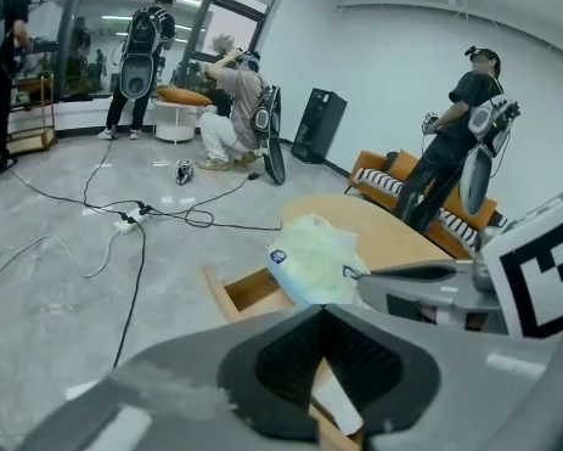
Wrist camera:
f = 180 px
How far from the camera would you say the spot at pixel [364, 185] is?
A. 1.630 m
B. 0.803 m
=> A.
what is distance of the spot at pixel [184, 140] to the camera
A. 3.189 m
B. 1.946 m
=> B.
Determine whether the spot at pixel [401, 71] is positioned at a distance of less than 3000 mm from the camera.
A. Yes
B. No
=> A.
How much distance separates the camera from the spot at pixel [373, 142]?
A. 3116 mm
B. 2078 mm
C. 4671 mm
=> B.
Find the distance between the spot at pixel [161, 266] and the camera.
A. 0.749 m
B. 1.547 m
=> A.
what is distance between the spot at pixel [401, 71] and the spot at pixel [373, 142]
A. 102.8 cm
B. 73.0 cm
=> A.
